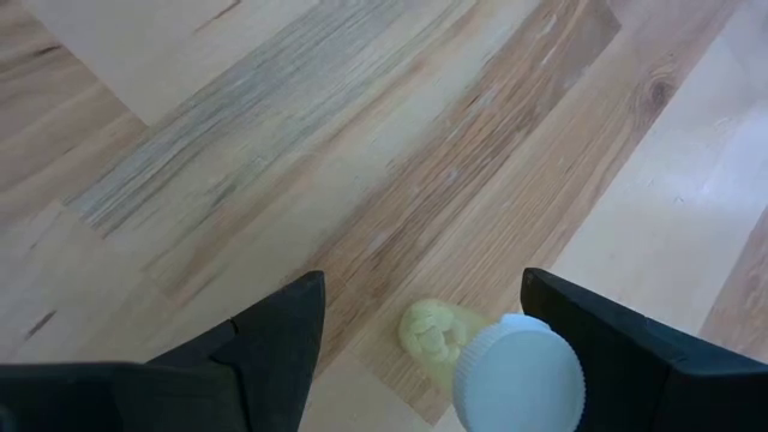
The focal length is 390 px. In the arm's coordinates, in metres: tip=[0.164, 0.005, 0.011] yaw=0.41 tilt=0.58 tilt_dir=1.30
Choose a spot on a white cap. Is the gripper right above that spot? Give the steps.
White cap: pixel (519, 382)
Going straight down, the gripper lands at: (391, 282)
Offset right in the picture ≈ -0.004 m
Offset up in the picture ≈ -0.014 m
Picture right, in the arm's axes = (cos(yaw), sin(yaw)) = (cos(0.41), sin(0.41)) = (0.917, 0.399)
Picture up, in the arm's axes = (-sin(yaw), cos(yaw)) = (-0.399, 0.917)
Move = offset right × picture right + offset up × picture up = -0.004 × (0.917, 0.399) + (-0.014) × (-0.399, 0.917) = (0.002, -0.014) m
New position = tip + move = (0.164, 0.005) + (0.002, -0.014) = (0.166, -0.009) m
Distance to move = √(0.002² + (-0.014)²) = 0.014 m
Lined up (within 0.02 m)? 0.014 < 0.02, so yes
